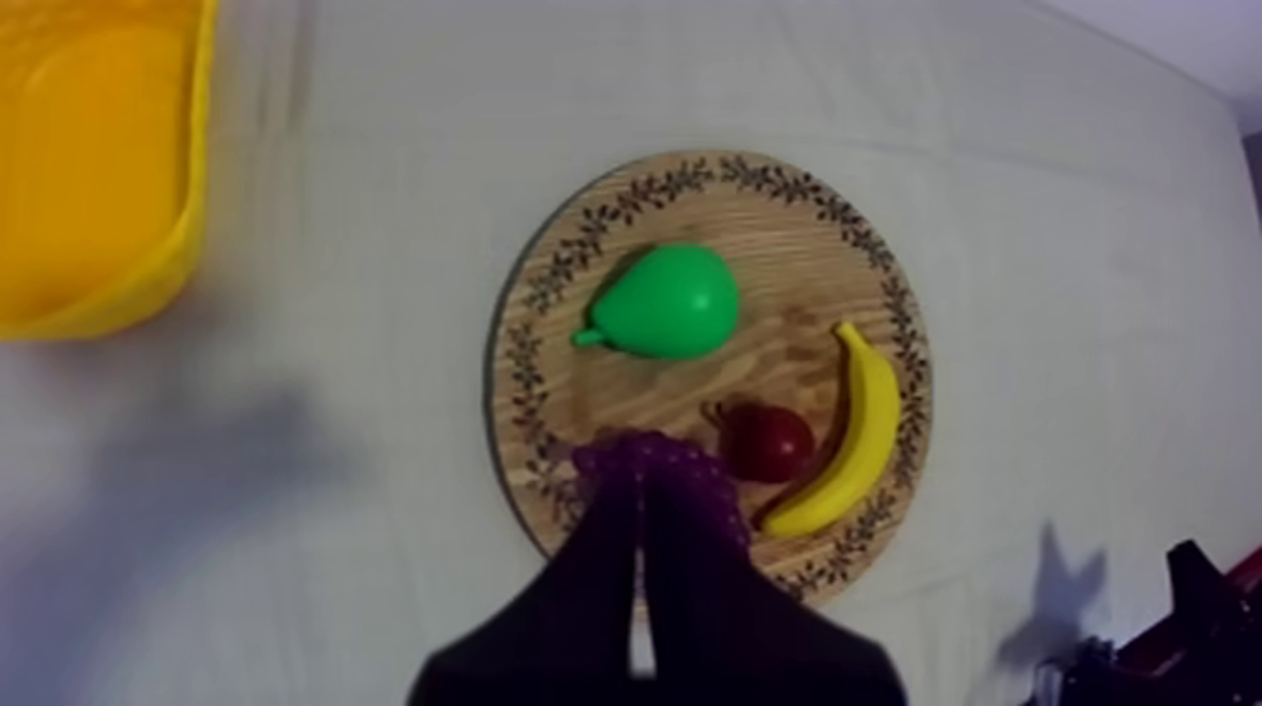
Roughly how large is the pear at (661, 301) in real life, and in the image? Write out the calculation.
Physical span ≈ 8.7 cm
Edge pixels: (594, 301), (738, 301)
Span in the image = 738 - 594 = 144 px
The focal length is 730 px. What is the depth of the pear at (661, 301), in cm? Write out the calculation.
Distance from the camera = focal length * physical span / span in the image = 730 * 8.7 / 144 = 44.1 cm
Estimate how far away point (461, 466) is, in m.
0.425
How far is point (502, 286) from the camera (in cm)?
44.6
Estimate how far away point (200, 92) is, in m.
0.290
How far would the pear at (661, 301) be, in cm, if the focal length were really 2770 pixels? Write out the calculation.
Distance from the camera = focal length * physical span / span in the image = 2770 * 8.7 / 144 = 167.4 cm
